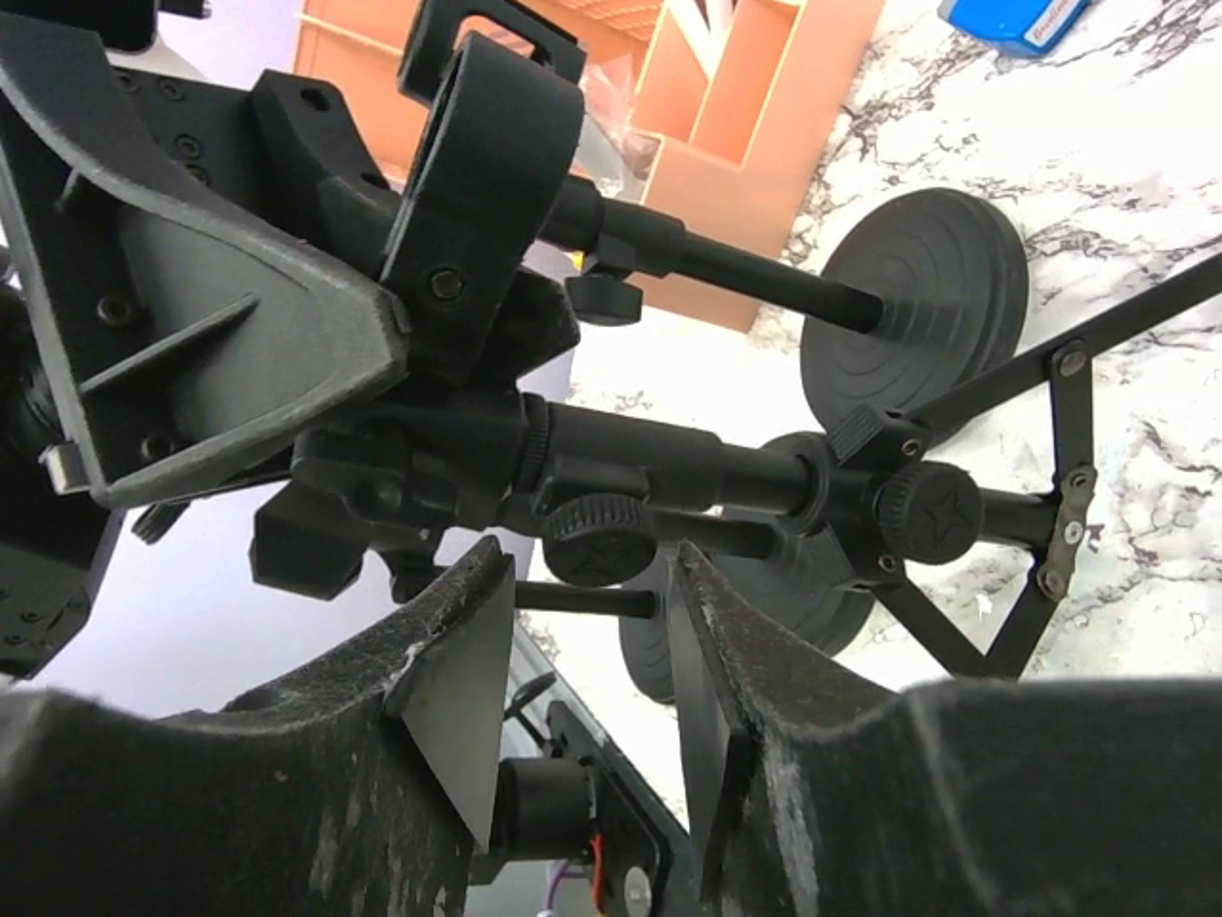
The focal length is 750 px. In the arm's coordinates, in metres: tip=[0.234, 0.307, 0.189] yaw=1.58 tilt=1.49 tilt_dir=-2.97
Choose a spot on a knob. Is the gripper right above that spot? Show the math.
Knob: pixel (930, 507)
Spot straight below the gripper: (587, 562)
Gap right in the picture ≈ 0.024 m
Gap up in the picture ≈ 0.016 m
Picture right, in the arm's axes = (cos(yaw), sin(yaw)) = (cos(1.58), sin(1.58)) = (-0.009, 1.000)
Picture up, in the arm's axes = (-sin(yaw), cos(yaw)) = (-1.000, -0.009)
Move = gap right × picture right + gap up × picture up = 0.024 × (-0.009, 1.000) + 0.016 × (-1.000, -0.009) = (-0.016, 0.024) m
Target = tip + move = (0.234, 0.307) + (-0.016, 0.024) = (0.218, 0.331) m
Distance to move = √((-0.016)² + 0.024²) = 0.029 m
Lined up (within 0.02 m)? 0.029 ≥ 0.02, so no
